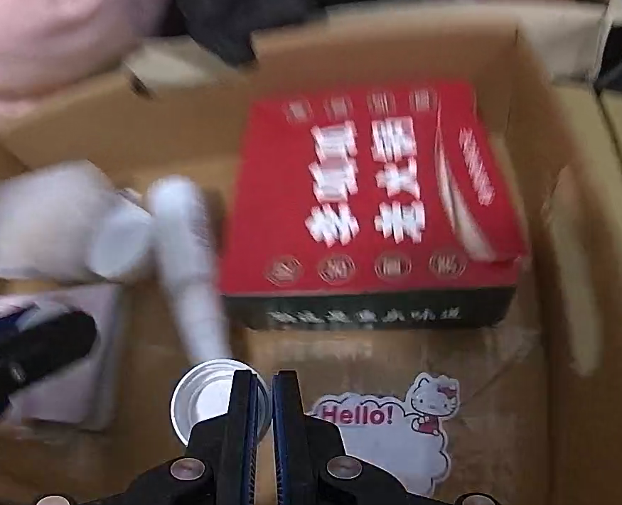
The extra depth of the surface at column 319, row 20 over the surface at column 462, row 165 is 0.10 meters.
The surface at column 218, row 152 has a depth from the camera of 0.23 meters.
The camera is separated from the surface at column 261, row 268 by 0.15 meters.
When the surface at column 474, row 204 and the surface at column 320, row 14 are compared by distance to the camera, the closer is the surface at column 474, row 204.
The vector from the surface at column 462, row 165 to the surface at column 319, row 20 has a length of 0.16 meters.
